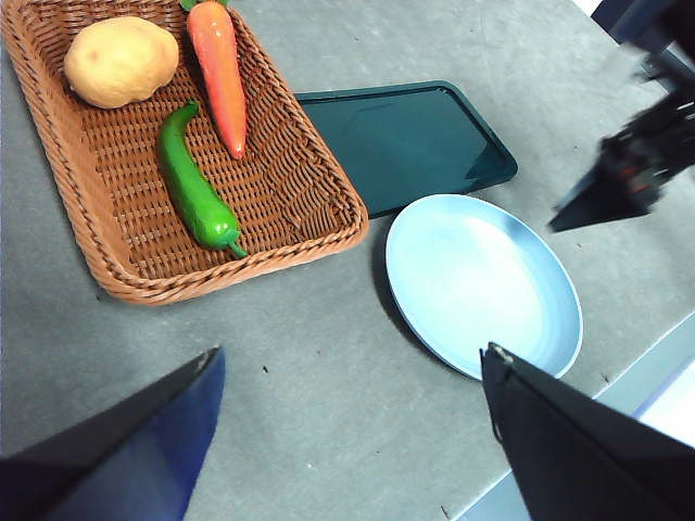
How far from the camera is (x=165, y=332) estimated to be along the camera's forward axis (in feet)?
1.119

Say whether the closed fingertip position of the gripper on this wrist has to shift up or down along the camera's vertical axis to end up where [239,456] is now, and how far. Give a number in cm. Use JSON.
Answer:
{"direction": "down", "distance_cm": 9.5}

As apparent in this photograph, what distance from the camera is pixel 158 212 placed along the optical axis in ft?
1.238

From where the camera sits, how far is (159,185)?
392 mm

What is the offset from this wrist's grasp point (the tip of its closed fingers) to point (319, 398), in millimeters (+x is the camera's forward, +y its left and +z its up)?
(231, 27, -69)

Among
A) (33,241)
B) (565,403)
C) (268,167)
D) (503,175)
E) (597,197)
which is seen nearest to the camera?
(565,403)

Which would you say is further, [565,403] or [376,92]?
[376,92]

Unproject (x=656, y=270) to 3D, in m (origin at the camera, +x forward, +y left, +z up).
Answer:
(0.589, -0.357, -0.011)

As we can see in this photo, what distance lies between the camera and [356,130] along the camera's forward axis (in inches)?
20.77

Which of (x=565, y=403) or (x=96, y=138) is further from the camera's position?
(x=96, y=138)

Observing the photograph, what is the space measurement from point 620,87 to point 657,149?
1.915ft

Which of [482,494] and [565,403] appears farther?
[482,494]

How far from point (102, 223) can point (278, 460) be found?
7.42 inches

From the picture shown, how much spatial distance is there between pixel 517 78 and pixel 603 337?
0.411 metres

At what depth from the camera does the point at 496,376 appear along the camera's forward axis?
4.70 inches

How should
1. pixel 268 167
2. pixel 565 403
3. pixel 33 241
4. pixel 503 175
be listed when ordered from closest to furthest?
pixel 565 403
pixel 33 241
pixel 268 167
pixel 503 175

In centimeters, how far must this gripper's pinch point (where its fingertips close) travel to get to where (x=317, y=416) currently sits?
24.0

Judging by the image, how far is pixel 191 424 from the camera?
10.7cm

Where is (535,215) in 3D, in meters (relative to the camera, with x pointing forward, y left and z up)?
(0.566, -0.206, 0.053)

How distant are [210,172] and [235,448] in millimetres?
224

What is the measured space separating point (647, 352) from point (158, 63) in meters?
0.537

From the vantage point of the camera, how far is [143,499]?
9.0cm

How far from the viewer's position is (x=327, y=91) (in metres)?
0.550

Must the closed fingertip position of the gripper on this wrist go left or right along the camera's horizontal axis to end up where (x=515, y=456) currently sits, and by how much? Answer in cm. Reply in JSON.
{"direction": "right", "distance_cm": 3.5}

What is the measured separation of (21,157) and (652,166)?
1.518ft

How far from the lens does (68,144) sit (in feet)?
1.070

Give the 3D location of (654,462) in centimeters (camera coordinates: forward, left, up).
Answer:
(7.1, -4.3, -2.9)
